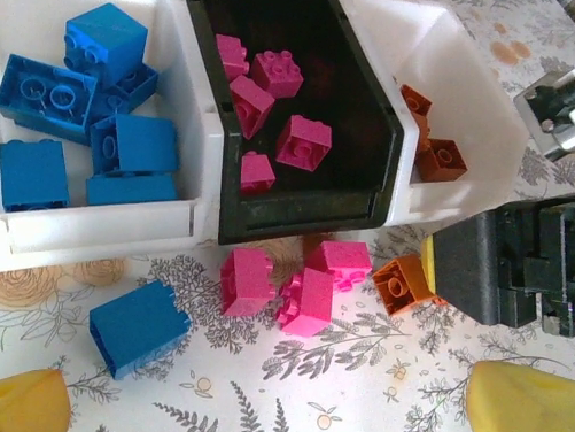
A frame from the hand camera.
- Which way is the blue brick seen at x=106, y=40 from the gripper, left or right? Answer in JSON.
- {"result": "left"}
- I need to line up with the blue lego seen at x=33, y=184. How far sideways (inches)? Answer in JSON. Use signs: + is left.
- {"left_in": 5}
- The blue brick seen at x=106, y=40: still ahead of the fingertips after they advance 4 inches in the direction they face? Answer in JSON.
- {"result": true}
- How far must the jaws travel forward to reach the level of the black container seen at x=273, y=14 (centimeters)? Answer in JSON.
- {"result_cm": 30}
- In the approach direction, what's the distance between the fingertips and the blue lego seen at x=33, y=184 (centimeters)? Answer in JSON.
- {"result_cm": 15}
